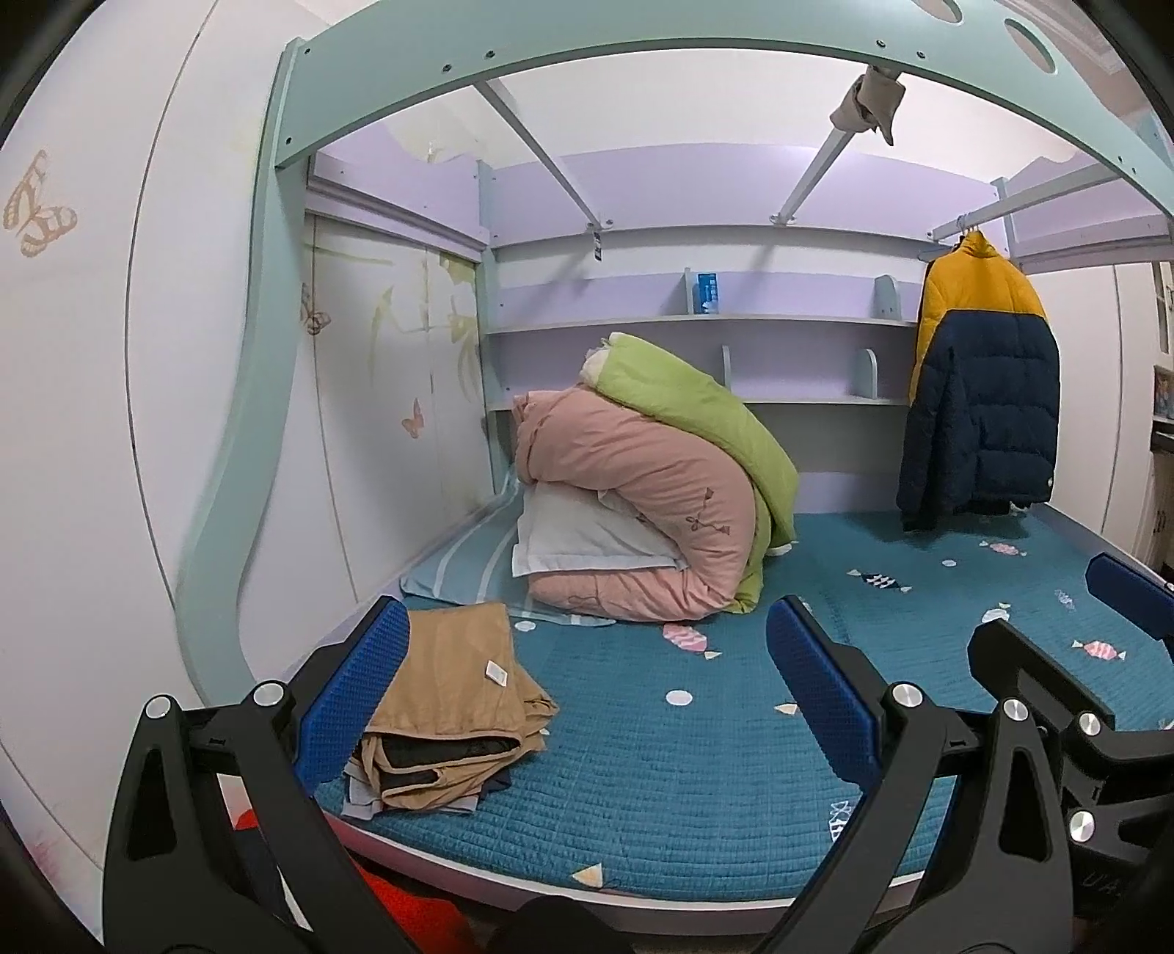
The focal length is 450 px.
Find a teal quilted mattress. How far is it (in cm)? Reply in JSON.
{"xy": [660, 778], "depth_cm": 50.9}
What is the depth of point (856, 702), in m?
0.07
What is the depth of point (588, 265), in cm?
133.2
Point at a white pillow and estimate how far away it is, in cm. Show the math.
Pixel: (579, 535)
Endpoints: (596, 492), (599, 570)
Size in the image = √((599 - 596)² + (570 - 492)²) = 78 px
True size ≈ 16.5 cm
Depth = focal length × true size / size in the image = 450 × 16.5 / 78 = 95.2 cm
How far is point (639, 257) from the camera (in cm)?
129.3
